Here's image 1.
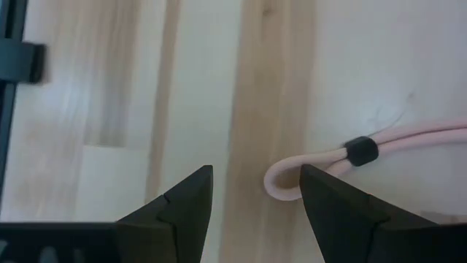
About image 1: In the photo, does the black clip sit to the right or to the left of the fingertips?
left

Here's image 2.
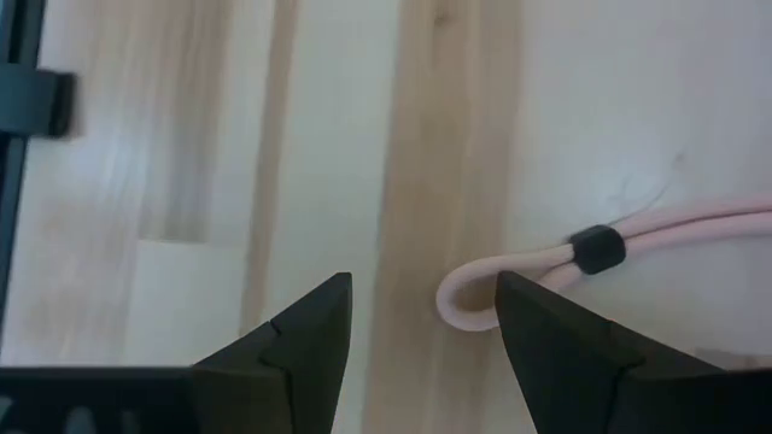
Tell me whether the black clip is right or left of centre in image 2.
left

